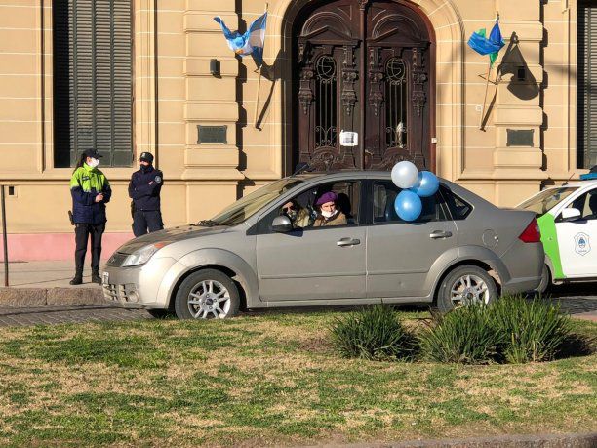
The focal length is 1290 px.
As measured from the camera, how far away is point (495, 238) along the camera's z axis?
13251 mm

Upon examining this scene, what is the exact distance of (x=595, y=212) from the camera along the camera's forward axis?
16533 mm

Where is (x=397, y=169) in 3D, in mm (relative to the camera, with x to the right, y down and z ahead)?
(1000, -552, 12993)

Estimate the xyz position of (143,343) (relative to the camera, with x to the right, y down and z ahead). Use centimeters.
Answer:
(-120, 92, 999)

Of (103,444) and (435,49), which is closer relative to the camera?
(103,444)

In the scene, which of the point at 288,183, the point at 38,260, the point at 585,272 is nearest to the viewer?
the point at 288,183

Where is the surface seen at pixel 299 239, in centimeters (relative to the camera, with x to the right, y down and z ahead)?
(1, 15, 1270)

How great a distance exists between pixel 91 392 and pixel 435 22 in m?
15.2

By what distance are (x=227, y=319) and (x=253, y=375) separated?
299 cm

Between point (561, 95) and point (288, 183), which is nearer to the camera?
point (288, 183)

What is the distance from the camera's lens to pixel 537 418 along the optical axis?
7454 millimetres

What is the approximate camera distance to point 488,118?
22.0 m

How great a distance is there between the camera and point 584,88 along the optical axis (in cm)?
2296

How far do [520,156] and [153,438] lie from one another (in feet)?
52.1

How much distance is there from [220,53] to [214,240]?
8.85 metres

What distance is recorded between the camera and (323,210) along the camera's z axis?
1314 centimetres

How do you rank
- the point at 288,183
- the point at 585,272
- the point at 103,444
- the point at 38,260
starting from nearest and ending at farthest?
the point at 103,444, the point at 288,183, the point at 585,272, the point at 38,260

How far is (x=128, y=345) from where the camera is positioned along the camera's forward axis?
9882 millimetres

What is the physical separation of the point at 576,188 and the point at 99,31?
8469 mm

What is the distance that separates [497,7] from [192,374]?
14.6m

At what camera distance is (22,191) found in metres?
20.3

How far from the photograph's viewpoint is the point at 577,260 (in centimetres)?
1616

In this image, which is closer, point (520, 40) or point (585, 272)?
point (585, 272)
